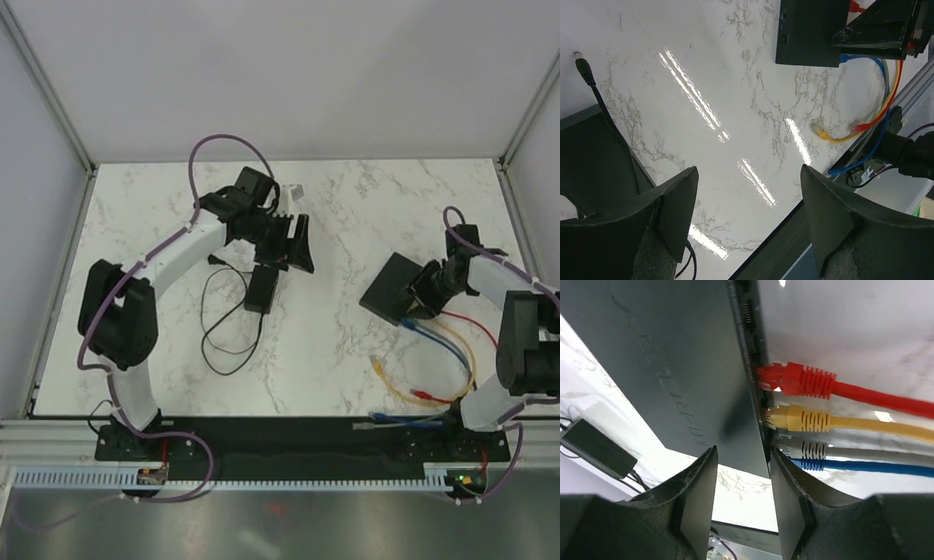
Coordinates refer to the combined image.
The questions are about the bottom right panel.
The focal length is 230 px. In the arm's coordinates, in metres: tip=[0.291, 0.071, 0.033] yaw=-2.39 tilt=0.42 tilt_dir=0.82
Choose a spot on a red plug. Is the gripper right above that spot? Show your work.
Red plug: pixel (802, 379)
Going straight down, the gripper lands at: (743, 452)
Error right in the picture: about 0.025 m
Error up in the picture: about 0.062 m
Picture right, in the arm's axes = (cos(yaw), sin(yaw)) = (cos(-2.39), sin(-2.39)) = (-0.731, -0.683)
Picture up, in the arm's axes = (-sin(yaw), cos(yaw)) = (0.683, -0.731)
Move = error right * picture right + error up * picture up = 0.025 * (-0.731, -0.683) + 0.062 * (0.683, -0.731) = (0.024, -0.062) m
New position = tip + move = (0.291, 0.071) + (0.024, -0.062) = (0.315, 0.009) m
Distance to move = sqrt(0.024^2 + (-0.062)^2) = 0.066 m
Lined up (within 0.02 m)? 0.066 >= 0.02, so no
